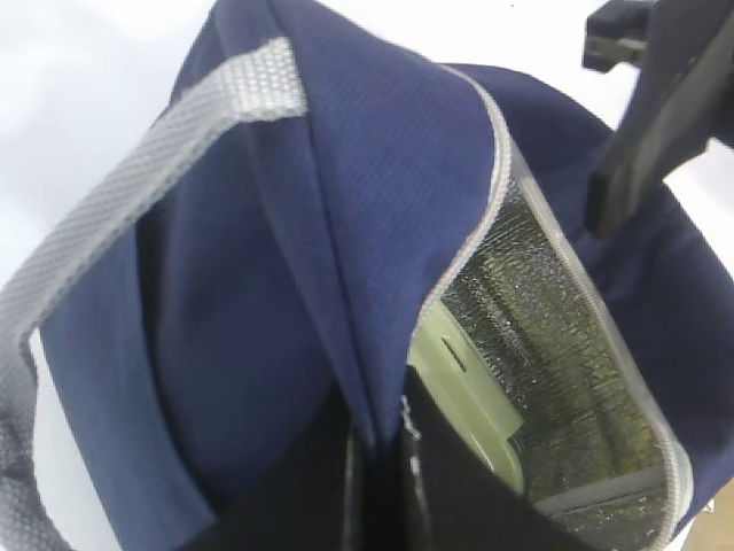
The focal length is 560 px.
range to the spot at (x=512, y=29) ... 0.579 m
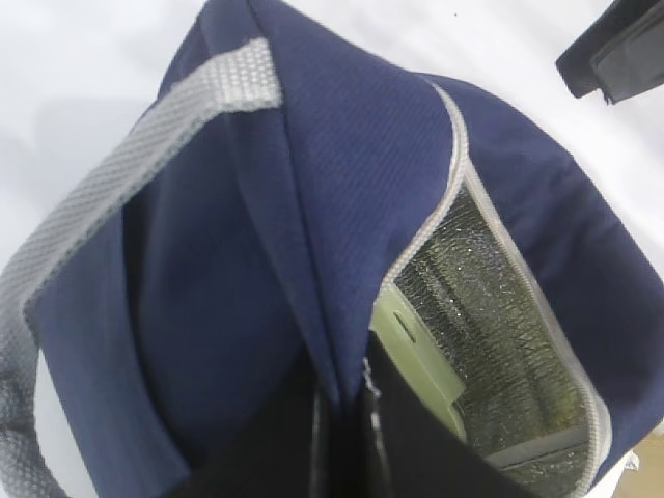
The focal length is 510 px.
range to the spot at (x=334, y=405) ... 0.088 m
